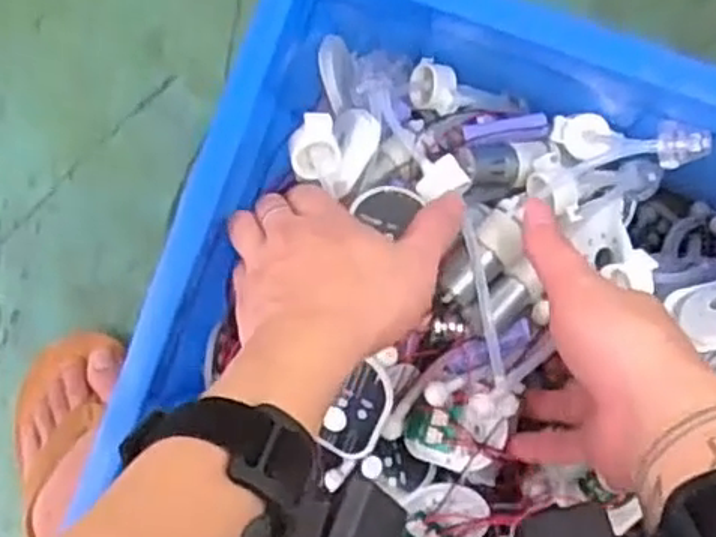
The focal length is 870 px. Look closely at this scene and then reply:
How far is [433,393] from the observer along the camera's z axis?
0.47 metres

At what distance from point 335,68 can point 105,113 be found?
272mm

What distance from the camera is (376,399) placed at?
46.5 centimetres

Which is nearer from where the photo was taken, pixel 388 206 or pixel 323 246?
pixel 323 246

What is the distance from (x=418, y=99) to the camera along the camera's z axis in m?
0.53

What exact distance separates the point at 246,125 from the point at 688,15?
15.96 inches

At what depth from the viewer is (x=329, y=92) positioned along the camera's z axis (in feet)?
1.71

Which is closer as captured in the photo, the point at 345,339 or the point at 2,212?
the point at 345,339

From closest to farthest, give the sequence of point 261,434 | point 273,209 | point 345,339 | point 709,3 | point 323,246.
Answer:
point 261,434 → point 345,339 → point 323,246 → point 273,209 → point 709,3

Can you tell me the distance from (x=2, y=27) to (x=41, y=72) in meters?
0.05

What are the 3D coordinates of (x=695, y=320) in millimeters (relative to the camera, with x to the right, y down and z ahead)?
(183, 28, 479)

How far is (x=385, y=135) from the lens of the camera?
493 mm

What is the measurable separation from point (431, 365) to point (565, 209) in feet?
0.38

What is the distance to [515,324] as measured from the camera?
47.8 cm

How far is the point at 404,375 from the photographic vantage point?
18.76 inches

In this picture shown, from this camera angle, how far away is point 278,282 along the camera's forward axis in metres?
0.40

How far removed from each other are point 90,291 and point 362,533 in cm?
43.8

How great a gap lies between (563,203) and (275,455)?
0.26 metres

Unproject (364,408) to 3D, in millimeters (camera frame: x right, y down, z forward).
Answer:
(3, 75, 465)

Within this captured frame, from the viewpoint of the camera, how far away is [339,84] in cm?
52.6

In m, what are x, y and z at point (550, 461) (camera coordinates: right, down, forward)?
(0.101, 0.102, 0.465)

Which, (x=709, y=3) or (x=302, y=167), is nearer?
(x=302, y=167)

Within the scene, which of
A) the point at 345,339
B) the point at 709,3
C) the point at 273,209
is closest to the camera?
the point at 345,339
